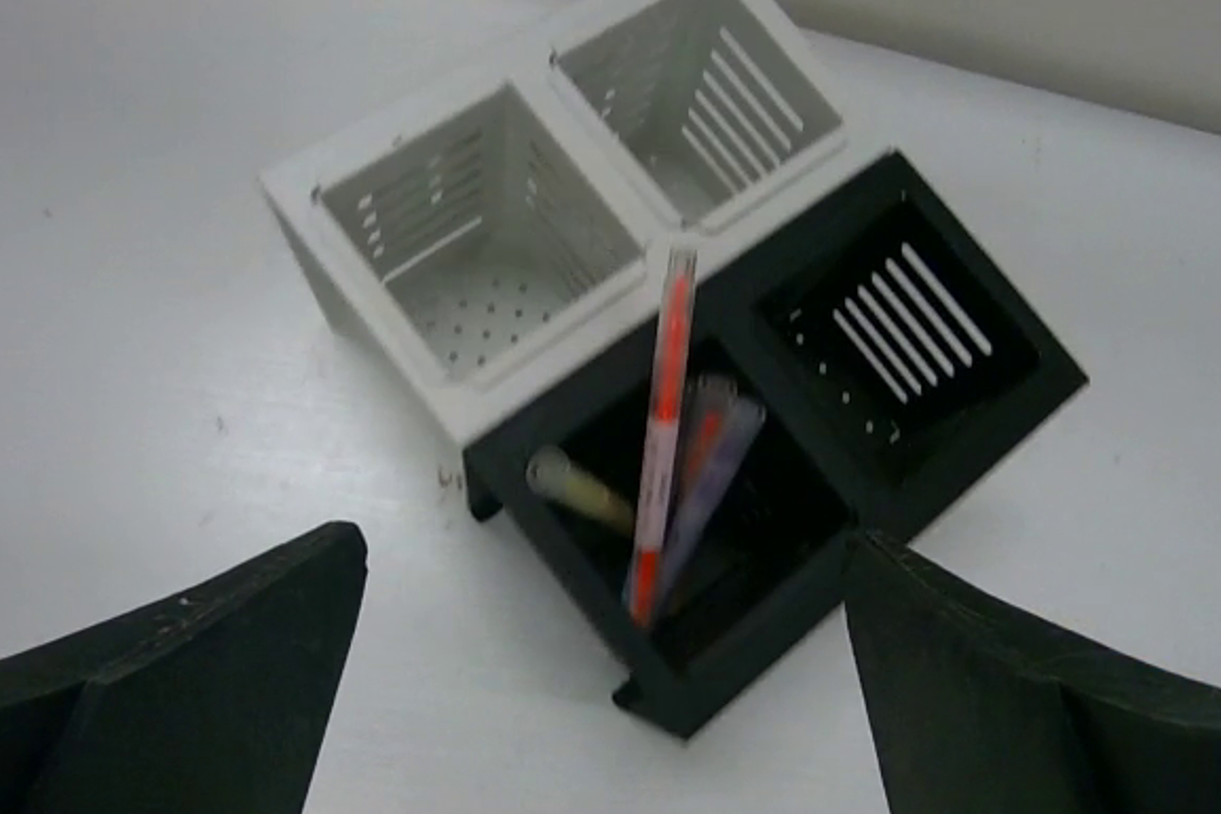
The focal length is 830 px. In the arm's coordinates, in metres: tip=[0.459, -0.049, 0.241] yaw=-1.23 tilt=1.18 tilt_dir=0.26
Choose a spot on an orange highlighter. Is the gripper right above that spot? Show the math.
Orange highlighter: pixel (677, 297)
Going straight down, the gripper lands at: (517, 630)
Gap right in the picture ≈ 0.033 m
Gap up in the picture ≈ 0.087 m
Picture right, in the arm's axes = (cos(yaw), sin(yaw)) = (cos(-1.23), sin(-1.23)) = (0.334, -0.942)
Picture up, in the arm's axes = (-sin(yaw), cos(yaw)) = (0.942, 0.334)
Move = gap right · picture right + gap up · picture up = 0.033 · (0.334, -0.942) + 0.087 · (0.942, 0.334) = (0.093, -0.002) m
Target = tip + move = (0.459, -0.049) + (0.093, -0.002) = (0.552, -0.051) m
Length of the move = √(0.093² + (-0.002)²) = 0.093 m
Lined up (within 0.02 m)? 0.093 ≥ 0.02, so no
